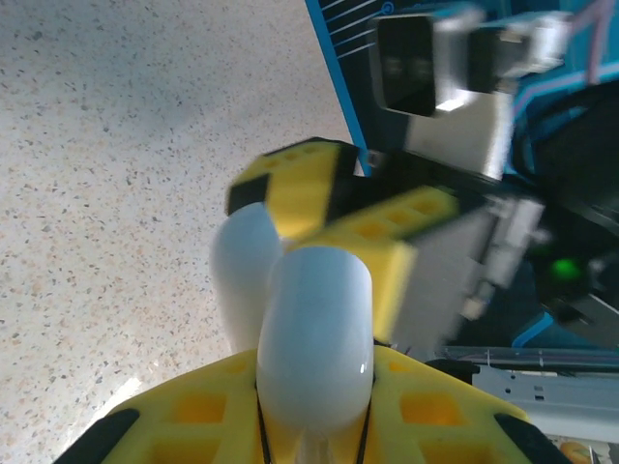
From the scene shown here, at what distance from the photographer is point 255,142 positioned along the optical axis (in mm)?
386

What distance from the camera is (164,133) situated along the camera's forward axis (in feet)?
0.953

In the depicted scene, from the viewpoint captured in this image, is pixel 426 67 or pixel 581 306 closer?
pixel 426 67

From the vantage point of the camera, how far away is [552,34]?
147 millimetres

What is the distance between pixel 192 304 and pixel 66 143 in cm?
14.0

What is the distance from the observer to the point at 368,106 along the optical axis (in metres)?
0.632

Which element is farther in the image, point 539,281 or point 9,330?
point 539,281

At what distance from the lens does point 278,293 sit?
0.226 ft

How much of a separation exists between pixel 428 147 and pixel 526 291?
630 millimetres

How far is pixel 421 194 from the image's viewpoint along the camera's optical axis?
0.139 m

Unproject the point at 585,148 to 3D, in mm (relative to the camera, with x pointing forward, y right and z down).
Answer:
(181, 134, -40)

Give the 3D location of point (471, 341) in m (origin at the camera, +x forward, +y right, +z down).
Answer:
(0.802, 0.347, 0.236)

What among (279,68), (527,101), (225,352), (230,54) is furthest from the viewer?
(527,101)

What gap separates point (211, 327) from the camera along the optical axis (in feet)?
0.999

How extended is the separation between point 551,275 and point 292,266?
224mm

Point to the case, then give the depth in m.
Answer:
(314,330), 0.061 m

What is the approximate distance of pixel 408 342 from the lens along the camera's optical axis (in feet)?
0.433

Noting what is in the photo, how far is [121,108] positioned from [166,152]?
0.142ft
